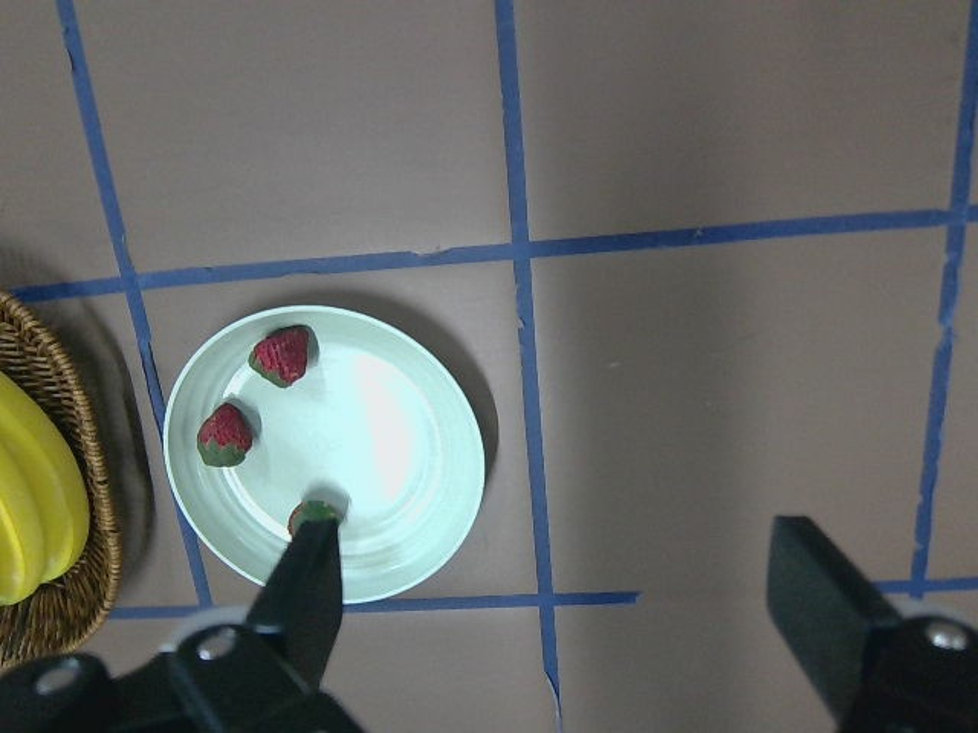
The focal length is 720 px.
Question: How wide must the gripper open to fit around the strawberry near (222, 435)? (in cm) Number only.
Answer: 3.4

